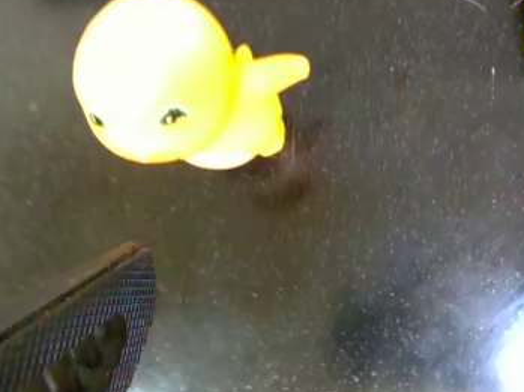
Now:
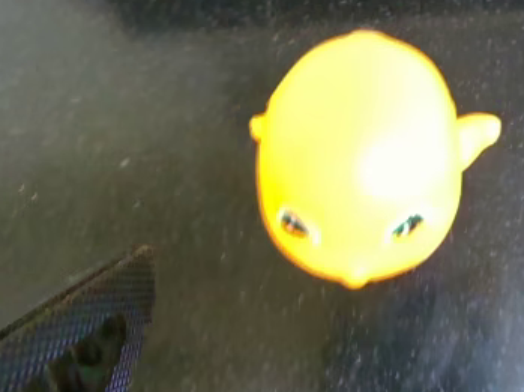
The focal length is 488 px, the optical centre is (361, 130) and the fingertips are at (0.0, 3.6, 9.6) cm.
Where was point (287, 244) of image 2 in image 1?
[96, 132]
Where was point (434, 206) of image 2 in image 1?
[193, 104]
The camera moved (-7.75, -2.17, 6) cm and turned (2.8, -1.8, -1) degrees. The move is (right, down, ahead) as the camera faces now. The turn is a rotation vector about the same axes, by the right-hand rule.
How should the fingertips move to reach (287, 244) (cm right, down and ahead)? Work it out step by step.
In image 1: (96, 132)
Lens distortion: small
Without the rotation = (96, 132) rotated by (-2.8, 1.8, 1) degrees = (115, 151)
Shift in x = 115 − 287 = -172 px
Pixels from centre = 115 − 361 = -246 px
Depth = (focal length × move right − pixels from centre × move ahead) ÷ shift = (488 × (-7.75) − (-246) × 6) ÷ (-172) = (-3782 − (-1476)) ÷ (-172) = -2306 ÷ (-172) = 13.4 cm
Right of the camera = (x − centre x) × depth ÷ focal length = (287 − 361) × 13.4 ÷ 488 = -2.0 cm
Down from the camera = (y − centre y) × depth ÷ focal length = (244 − 130) × 13.4 ÷ 488 = 3.1 cm
From the fingertips = (right, down, depth) − fingertips = (-2.0, 3.1, 13.4) − (0.0, 3.6, 9.6) = (-2.0, -0.5, 3.8) cm
Would closing now pinch that exact spot? no
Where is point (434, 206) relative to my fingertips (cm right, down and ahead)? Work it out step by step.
In image 1: (193, 104)
Lens distortion: small
Without the rotation = (193, 104) rotated by (-2.8, 1.8, 1) degrees = (210, 125)
Shift in x = 210 − 434 = -224 px
Pixels from centre = 210 − 361 = -151 px
Depth = (focal length × move right − pixels from centre × move ahead) ÷ shift = (488 × (-7.75) − (-151) × 6) ÷ (-224) = (-3782 − (-906)) ÷ (-224) = -2876 ÷ (-224) = 12.8 cm
Right of the camera = (x − centre x) × depth ÷ focal length = (434 − 361) × 12.8 ÷ 488 = 1.9 cm
Down from the camera = (y − centre y) × depth ÷ focal length = (206 − 130) × 12.8 ÷ 488 = 2.0 cm
From the fingertips = (right, down, depth) − fingertips = (1.9, 2.0, 12.8) − (0.0, 3.6, 9.6) = (1.9, -1.6, 3.2) cm
Would closing now pinch that exact spot? no
